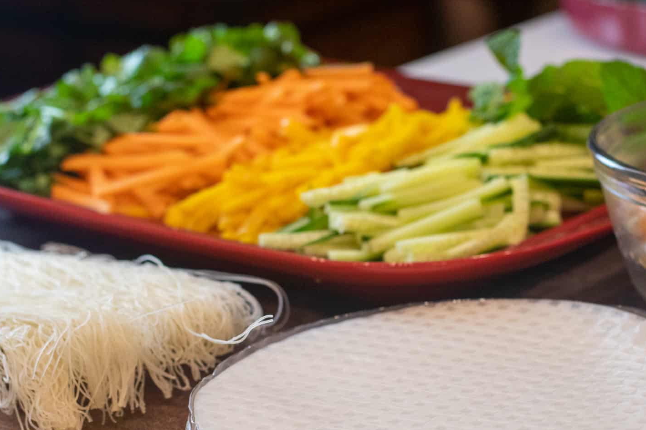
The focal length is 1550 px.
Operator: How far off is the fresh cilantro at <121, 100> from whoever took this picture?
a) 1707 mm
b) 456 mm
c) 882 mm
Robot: c) 882 mm
